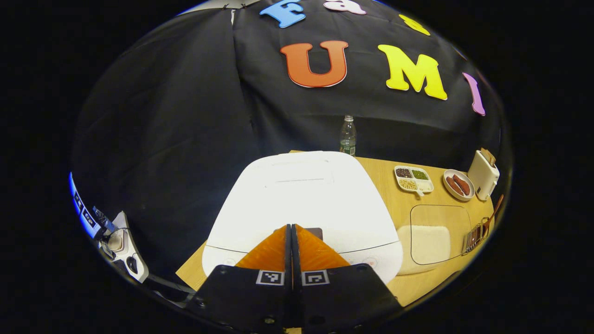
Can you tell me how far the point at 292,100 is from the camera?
0.610 m

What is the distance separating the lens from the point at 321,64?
475 mm

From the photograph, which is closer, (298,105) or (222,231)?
(222,231)

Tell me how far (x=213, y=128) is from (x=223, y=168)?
24.1 cm

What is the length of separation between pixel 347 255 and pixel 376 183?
35.2 cm

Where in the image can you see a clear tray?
(435, 239)

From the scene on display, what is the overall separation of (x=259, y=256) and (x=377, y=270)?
108 millimetres

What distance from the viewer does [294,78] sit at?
54.9 centimetres

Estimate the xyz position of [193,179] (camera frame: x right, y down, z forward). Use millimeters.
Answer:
(-496, 60, 590)

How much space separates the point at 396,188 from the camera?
1.211 ft

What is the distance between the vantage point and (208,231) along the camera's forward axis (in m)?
0.711

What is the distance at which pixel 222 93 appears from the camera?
0.552 m

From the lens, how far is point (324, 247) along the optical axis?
0.104 meters

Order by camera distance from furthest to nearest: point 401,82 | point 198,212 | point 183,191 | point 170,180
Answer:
1. point 198,212
2. point 183,191
3. point 170,180
4. point 401,82

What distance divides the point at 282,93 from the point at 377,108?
0.427 meters

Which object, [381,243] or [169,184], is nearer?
[381,243]

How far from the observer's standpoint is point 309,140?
689 mm

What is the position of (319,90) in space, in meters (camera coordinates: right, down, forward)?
(0.097, -0.380, 0.549)
